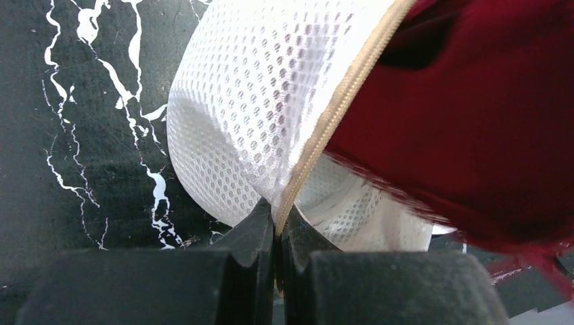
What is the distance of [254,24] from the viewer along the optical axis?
0.120 m

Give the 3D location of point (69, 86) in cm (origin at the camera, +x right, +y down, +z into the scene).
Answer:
(-13.0, -4.8, 17.7)

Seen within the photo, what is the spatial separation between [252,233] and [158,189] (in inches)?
5.14

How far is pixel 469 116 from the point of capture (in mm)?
138

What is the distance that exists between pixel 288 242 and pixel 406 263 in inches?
2.14

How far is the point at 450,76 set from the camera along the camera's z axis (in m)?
0.139

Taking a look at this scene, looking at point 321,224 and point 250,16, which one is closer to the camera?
point 250,16

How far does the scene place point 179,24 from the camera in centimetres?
19.5

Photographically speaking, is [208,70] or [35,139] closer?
[208,70]

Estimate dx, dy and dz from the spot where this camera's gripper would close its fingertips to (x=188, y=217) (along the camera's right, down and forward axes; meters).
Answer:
(-0.063, 0.019, 0.057)

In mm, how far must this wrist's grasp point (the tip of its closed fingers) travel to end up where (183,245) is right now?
97

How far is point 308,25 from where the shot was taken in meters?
0.108

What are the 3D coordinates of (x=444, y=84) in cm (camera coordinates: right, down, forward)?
(7.9, -3.9, 14.1)

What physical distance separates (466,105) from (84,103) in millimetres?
215

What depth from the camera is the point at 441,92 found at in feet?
0.466

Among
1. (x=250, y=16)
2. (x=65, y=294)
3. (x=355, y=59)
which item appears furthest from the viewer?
(x=250, y=16)

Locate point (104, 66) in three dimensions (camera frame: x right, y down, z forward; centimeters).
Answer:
(-11.2, -6.3, 18.2)

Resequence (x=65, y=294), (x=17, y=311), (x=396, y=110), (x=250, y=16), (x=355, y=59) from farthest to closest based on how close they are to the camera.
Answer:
(x=17, y=311) > (x=396, y=110) > (x=250, y=16) > (x=355, y=59) > (x=65, y=294)

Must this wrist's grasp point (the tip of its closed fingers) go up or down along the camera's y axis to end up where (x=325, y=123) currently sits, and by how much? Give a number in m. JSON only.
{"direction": "up", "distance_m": 0.031}

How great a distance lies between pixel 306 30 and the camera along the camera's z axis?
10.8 centimetres

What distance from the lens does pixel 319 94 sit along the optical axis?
0.097 m

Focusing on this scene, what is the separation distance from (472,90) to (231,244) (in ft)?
0.428

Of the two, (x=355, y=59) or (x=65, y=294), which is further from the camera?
(x=355, y=59)

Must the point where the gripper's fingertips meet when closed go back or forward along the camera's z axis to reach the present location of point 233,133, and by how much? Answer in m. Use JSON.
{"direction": "back", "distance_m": 0.029}

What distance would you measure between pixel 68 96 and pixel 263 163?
14.7cm

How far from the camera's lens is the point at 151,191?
0.648 ft
